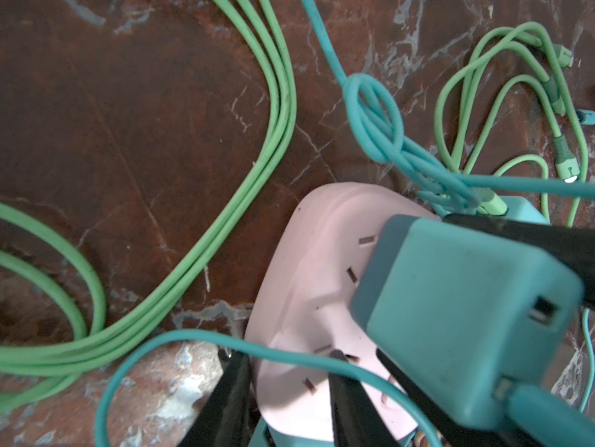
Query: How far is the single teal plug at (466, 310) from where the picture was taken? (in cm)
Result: The camera is 5.9 cm from the single teal plug at (466, 310).
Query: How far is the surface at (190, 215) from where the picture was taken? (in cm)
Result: The camera is 10.0 cm from the surface at (190, 215).
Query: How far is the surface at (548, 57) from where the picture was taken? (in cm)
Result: The camera is 16.4 cm from the surface at (548, 57).
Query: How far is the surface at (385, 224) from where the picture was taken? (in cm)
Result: The camera is 9.5 cm from the surface at (385, 224).
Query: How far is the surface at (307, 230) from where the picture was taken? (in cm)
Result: The camera is 9.4 cm from the surface at (307, 230).
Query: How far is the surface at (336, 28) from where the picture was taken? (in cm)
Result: The camera is 11.5 cm from the surface at (336, 28).
